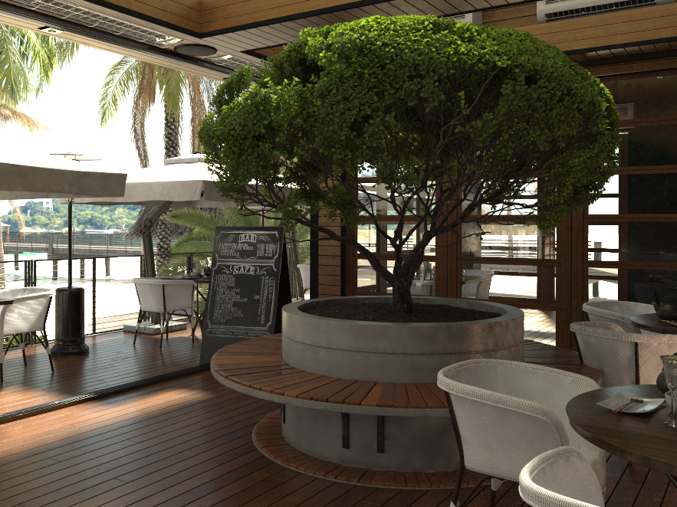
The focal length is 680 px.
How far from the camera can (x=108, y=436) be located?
453cm

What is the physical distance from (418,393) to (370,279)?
14.4 ft

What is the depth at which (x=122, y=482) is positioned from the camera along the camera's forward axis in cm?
374

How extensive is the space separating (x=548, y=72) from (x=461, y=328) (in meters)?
1.47

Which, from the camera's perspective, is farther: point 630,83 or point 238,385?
point 630,83

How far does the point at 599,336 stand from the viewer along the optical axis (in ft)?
13.8

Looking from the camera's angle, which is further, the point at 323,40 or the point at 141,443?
the point at 141,443

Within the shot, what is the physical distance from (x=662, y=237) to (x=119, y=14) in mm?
5122

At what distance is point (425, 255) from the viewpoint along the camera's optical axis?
763 centimetres

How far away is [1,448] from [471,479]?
2.88 meters

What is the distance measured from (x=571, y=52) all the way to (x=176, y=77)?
8.66 meters

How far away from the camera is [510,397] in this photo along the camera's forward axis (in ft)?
8.68

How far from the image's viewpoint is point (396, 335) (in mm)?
3872

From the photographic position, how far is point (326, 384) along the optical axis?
12.5ft

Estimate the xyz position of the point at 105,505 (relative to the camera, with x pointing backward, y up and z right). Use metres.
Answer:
(-3.43, -1.27, -1.17)

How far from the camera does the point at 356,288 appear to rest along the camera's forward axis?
8120 millimetres

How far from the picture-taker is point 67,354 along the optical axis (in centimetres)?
714

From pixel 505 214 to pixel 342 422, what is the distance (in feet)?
12.7

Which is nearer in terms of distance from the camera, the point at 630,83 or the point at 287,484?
the point at 287,484

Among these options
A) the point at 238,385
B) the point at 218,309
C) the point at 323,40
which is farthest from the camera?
the point at 218,309

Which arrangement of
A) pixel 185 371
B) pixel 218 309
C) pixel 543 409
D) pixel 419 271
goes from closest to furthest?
pixel 543 409, pixel 185 371, pixel 218 309, pixel 419 271

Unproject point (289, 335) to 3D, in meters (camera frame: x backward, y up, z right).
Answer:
(-4.34, -0.52, -0.31)

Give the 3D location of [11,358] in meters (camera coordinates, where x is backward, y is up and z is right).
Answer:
(-7.04, -1.10, -3.42)
